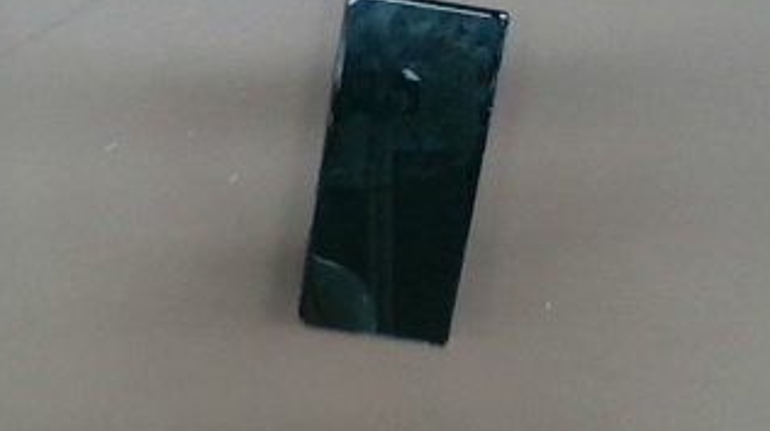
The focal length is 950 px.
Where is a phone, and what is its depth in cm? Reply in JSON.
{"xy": [408, 166], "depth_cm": 42.3}
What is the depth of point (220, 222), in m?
0.435
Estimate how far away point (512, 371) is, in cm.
45.2
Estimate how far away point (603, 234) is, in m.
0.438
